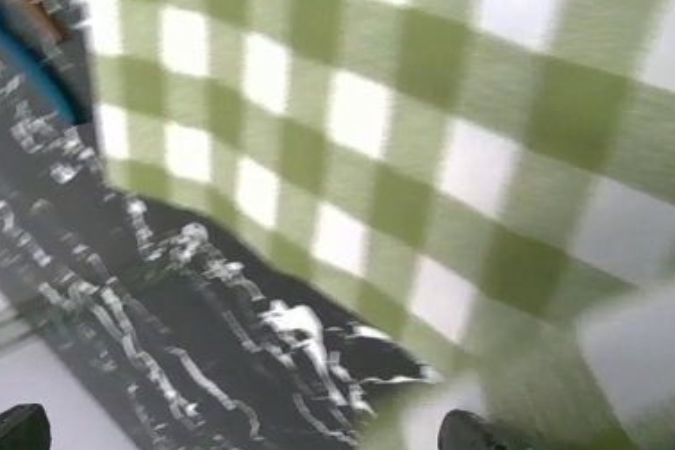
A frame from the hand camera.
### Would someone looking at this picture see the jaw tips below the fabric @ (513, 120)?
yes

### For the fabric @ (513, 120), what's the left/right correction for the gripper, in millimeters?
74 millimeters right

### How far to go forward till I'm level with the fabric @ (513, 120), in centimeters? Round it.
approximately 9 centimeters

